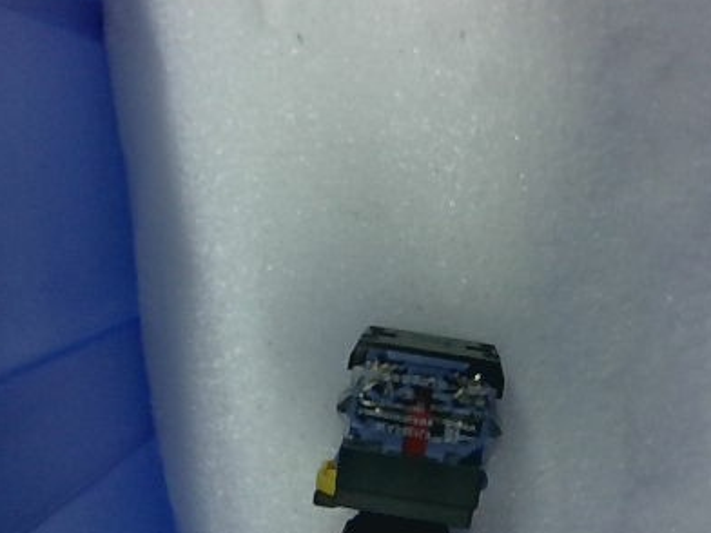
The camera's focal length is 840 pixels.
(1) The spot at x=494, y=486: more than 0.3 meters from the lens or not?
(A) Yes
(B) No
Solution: B
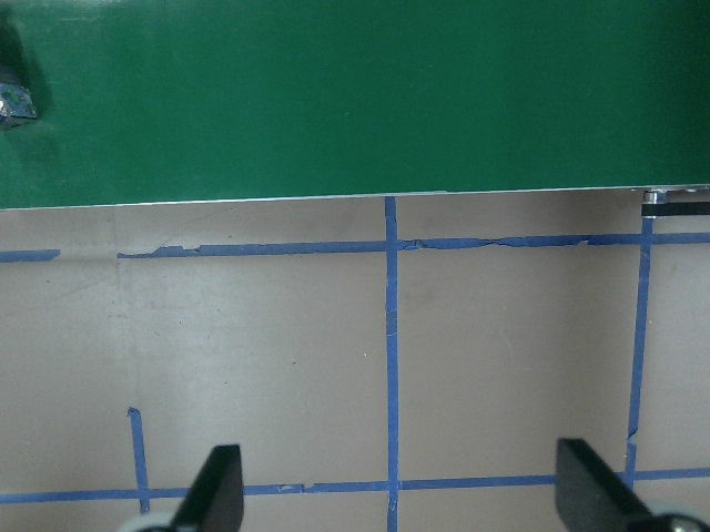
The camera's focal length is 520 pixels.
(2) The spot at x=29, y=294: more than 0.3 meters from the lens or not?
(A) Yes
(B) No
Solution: A
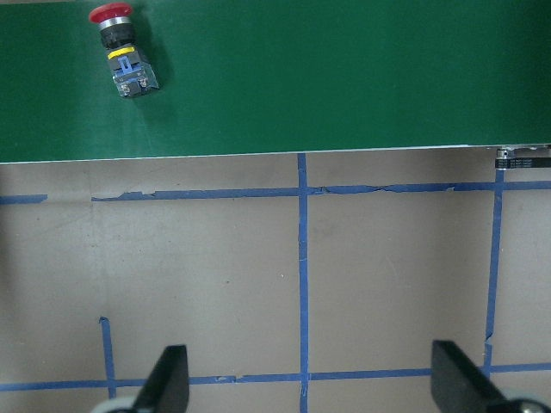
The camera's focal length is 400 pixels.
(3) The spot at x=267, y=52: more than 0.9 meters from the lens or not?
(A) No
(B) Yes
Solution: A
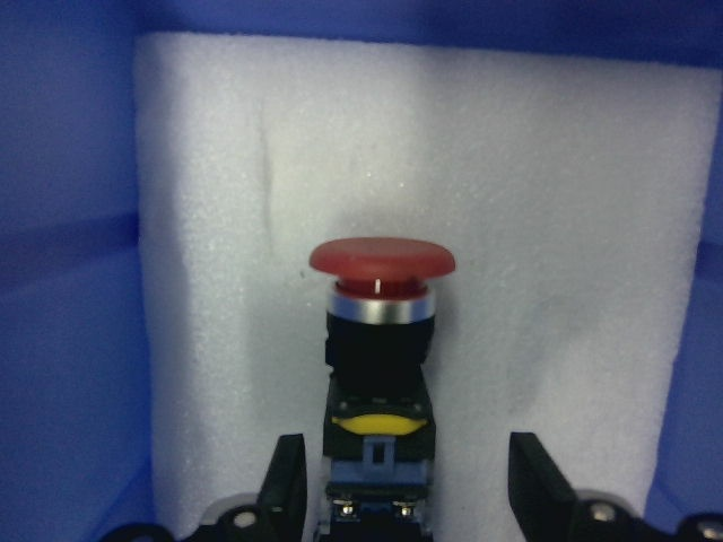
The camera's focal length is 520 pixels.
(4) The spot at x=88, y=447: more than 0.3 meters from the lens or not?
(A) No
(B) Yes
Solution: A
